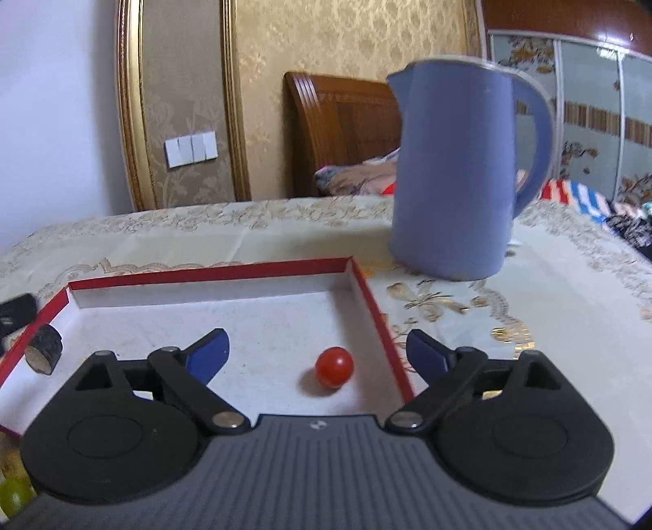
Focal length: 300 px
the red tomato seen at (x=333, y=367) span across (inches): 1.0
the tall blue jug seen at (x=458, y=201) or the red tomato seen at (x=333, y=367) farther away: tall blue jug
